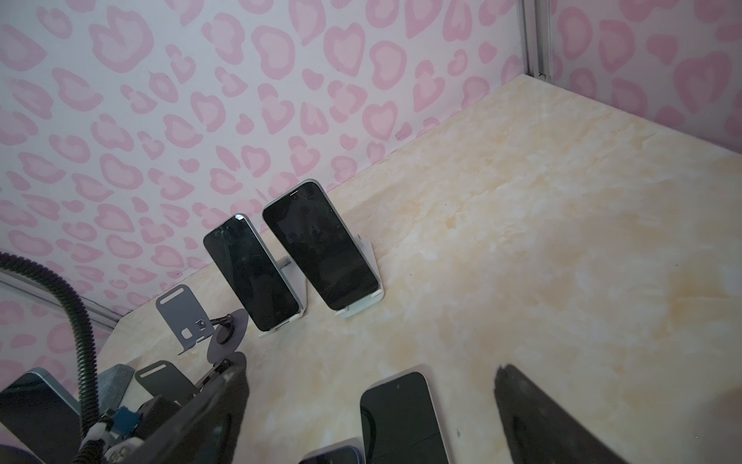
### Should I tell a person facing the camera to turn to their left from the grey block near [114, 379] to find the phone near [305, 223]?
Yes.

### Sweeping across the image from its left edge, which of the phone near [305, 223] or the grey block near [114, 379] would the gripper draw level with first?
The grey block.

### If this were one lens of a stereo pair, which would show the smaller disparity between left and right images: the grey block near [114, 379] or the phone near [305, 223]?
The grey block.

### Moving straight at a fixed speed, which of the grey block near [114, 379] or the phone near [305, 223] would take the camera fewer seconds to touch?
The phone.

